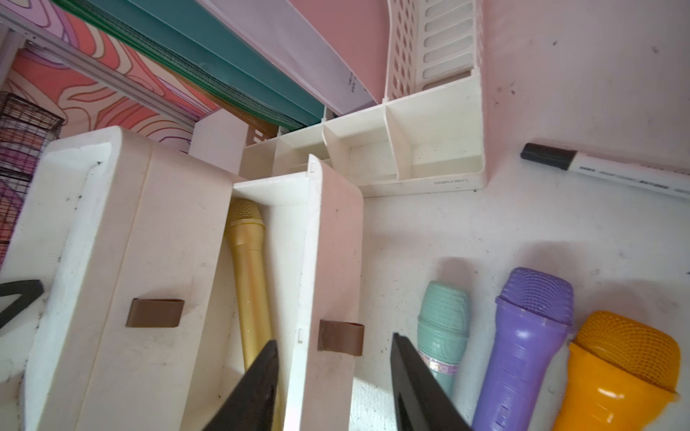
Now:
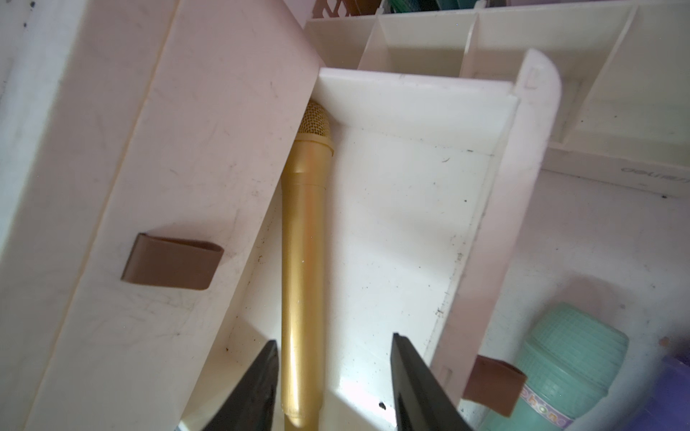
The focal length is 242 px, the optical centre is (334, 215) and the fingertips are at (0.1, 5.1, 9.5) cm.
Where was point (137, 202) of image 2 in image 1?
[131, 281]
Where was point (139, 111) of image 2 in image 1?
[129, 238]
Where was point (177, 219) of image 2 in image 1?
[154, 288]
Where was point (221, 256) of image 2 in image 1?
[183, 305]
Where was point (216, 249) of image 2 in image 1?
[179, 301]
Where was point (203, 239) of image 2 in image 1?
[172, 297]
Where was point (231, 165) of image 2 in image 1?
[183, 251]
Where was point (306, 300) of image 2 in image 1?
[255, 329]
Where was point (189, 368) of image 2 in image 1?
[177, 394]
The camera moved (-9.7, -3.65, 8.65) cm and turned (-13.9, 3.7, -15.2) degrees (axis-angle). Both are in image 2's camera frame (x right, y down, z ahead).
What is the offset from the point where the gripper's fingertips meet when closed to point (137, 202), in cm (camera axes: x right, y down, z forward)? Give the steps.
Match in image 1: (131, 281)
Lens distortion: small, but non-square pixels can throw off triangulation
Estimated depth ≈ 9.5 cm
Right of the camera = (x - centre x) · depth / focal length = (137 - 334) · 9.5 / 242 = -7.7 cm
Down from the camera = (y - centre y) · depth / focal length = (202 - 215) · 9.5 / 242 = -0.5 cm
Offset = (right, down, depth) - fingertips = (-7.7, -0.5, 9.5) - (0.1, 5.1, 9.5) = (-7.8, -5.6, 0.0) cm
Would the fingertips close on that exact spot? no
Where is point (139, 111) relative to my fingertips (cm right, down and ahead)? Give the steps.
Match in image 1: (129, 238)
Lens distortion: small
Corrected for the turn = (129, 238) rotated by (13.9, -3.7, 15.2) degrees = (102, 117)
Shift in x = 102 - 139 = -37 px
Pixels from centre = 102 - 334 = -232 px
Depth = (focal length · move right - pixels from centre · move ahead) / shift = (242 · (-9.7) - (-232) · 8.65) / (-37) = (-2347.4 - (-2006.8)) / (-37) = -340.6 / (-37) = 9.2 cm
Right of the camera ≈ -7.4 cm
Down from the camera ≈ -3.7 cm
Offset = (right, down, depth) - fingertips = (-7.4, -3.7, 9.2) - (0.1, 5.1, 9.5) = (-7.5, -8.8, -0.3) cm
Would the fingertips close on that exact spot? no
